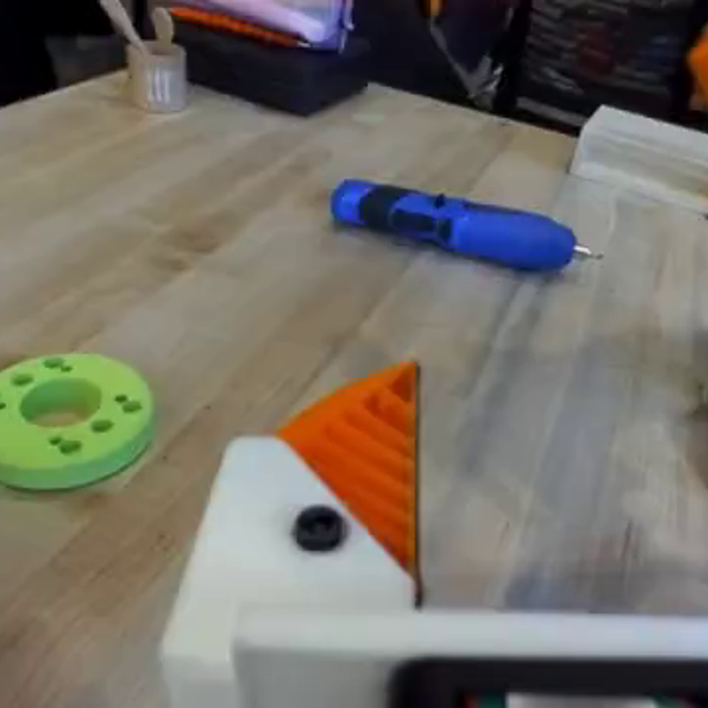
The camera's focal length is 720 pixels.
the screwdriver seen at x=455, y=223 span - 241 mm
required jaw opening for the screwdriver seen at x=455, y=223 - 47 mm
